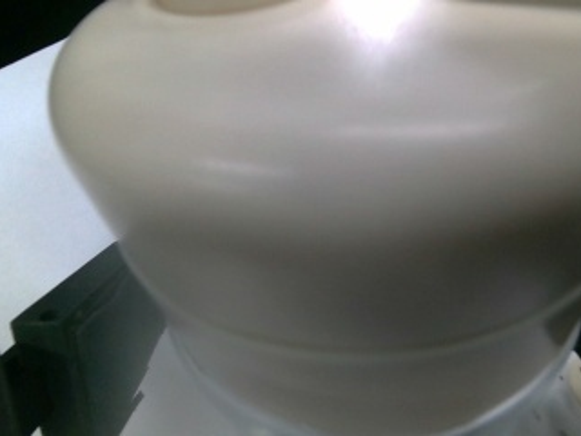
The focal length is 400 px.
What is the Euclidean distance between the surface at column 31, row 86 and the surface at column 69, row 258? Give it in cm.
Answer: Roughly 22 cm in a straight line.
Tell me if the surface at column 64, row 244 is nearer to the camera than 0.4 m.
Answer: yes
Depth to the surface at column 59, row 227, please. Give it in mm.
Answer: 206 mm from the camera.
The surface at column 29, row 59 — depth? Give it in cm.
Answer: Around 38 cm.
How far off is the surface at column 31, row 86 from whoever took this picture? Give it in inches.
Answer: The surface at column 31, row 86 sits about 13 in away.
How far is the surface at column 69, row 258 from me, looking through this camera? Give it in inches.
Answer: 7 in or so.
